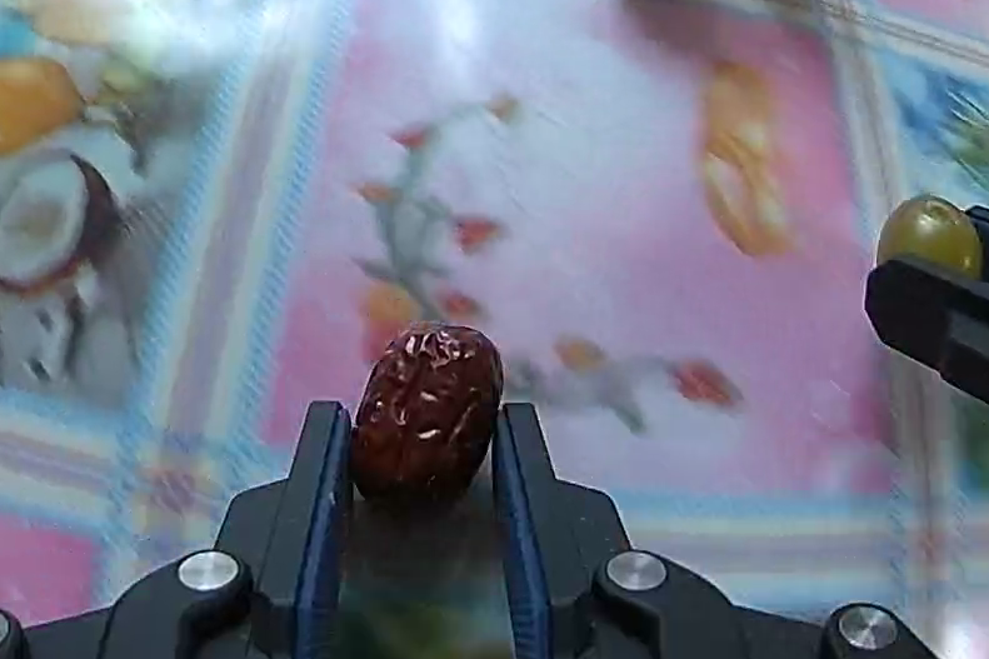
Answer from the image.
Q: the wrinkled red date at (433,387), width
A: 0.021 m
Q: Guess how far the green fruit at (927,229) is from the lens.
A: 0.126 m
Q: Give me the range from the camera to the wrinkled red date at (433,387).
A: 0.116 m
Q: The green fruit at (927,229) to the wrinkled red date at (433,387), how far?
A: 0.099 m
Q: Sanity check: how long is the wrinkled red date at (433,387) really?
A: 0.030 m
